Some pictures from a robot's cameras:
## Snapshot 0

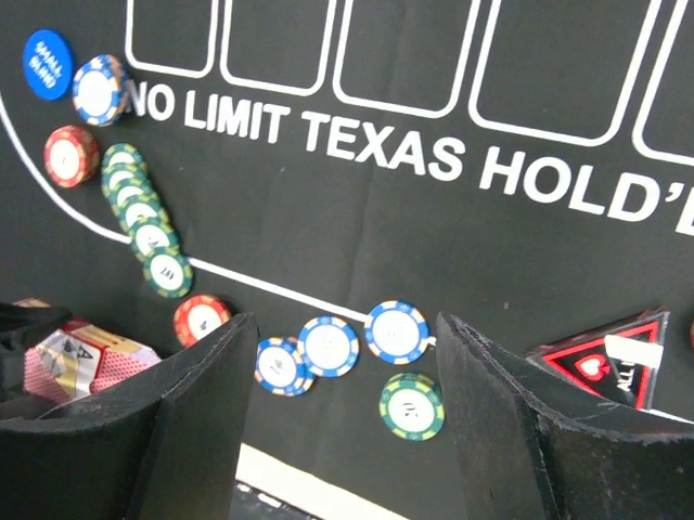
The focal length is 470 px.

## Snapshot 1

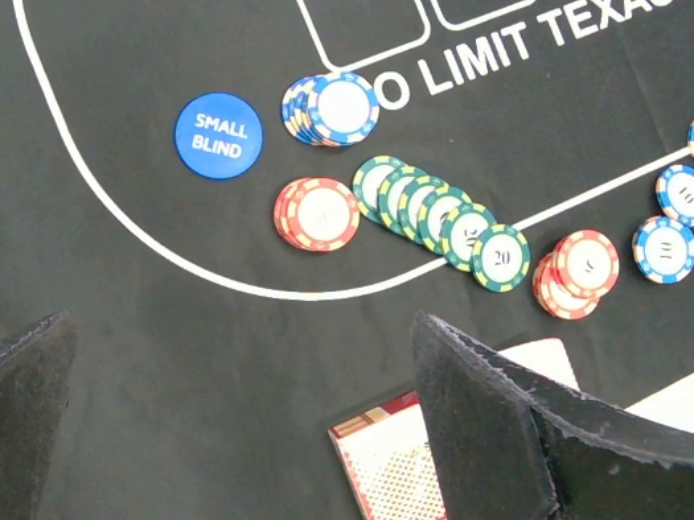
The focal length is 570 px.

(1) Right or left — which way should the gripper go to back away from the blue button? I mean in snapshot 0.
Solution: right
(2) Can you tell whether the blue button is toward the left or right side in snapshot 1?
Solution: left
